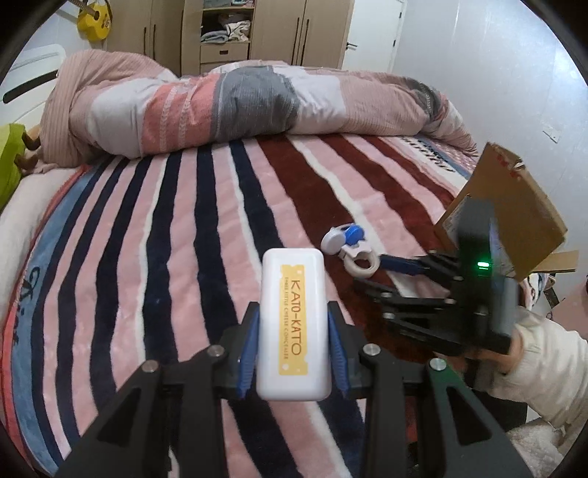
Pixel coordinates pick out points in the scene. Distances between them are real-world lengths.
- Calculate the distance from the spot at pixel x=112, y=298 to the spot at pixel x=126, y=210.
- roughly 16.1 cm
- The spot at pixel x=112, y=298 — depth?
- roughly 19.1 cm
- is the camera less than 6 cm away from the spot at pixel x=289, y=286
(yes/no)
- no
